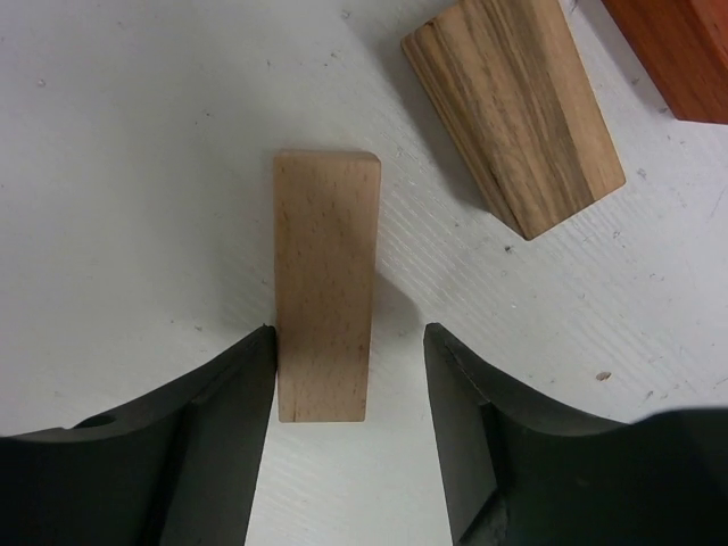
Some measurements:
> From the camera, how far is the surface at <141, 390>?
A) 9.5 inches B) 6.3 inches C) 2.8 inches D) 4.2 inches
B
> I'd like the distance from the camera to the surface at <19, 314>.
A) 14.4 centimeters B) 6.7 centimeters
A
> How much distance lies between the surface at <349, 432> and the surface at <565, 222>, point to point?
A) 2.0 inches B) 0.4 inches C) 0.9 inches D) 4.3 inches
D
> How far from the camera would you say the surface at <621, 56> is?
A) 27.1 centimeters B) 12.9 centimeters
B
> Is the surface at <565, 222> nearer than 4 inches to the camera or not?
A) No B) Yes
A
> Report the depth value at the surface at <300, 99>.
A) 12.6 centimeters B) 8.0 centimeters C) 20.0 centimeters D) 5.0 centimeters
A
